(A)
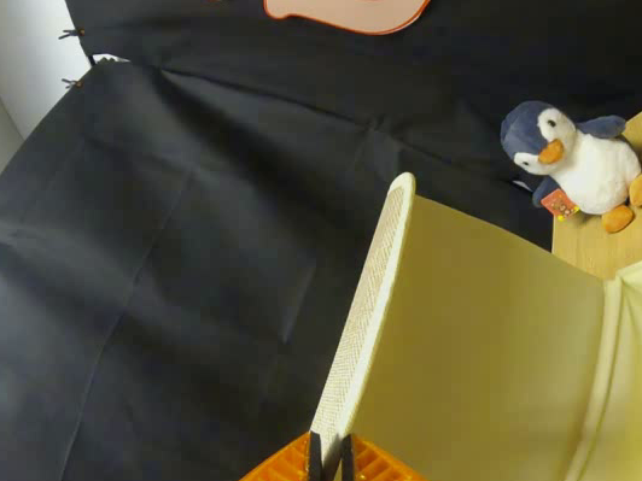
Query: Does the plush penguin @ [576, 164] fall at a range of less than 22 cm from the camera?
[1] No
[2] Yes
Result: [1]
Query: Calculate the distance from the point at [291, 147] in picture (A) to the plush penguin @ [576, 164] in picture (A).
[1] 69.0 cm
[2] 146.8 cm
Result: [1]
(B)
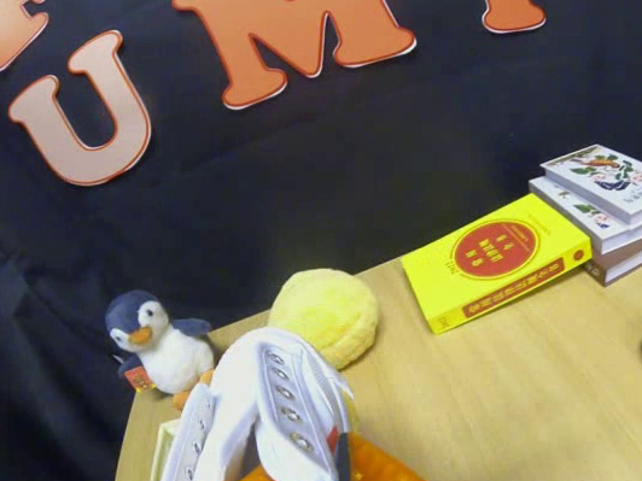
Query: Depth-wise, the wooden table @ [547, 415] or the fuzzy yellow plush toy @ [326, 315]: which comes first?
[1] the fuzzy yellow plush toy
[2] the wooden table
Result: [2]
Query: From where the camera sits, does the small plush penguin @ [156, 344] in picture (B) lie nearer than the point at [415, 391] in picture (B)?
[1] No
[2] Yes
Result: [1]
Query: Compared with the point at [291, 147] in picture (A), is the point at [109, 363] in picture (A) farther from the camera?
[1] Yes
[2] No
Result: [2]
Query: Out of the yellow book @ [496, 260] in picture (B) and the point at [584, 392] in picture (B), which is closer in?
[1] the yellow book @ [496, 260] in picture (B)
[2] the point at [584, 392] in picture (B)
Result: [2]
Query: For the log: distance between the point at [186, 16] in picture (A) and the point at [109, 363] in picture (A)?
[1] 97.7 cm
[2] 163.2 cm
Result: [1]
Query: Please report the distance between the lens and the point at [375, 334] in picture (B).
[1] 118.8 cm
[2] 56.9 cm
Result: [2]
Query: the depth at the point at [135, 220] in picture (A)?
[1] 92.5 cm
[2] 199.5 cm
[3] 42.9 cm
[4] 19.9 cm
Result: [1]
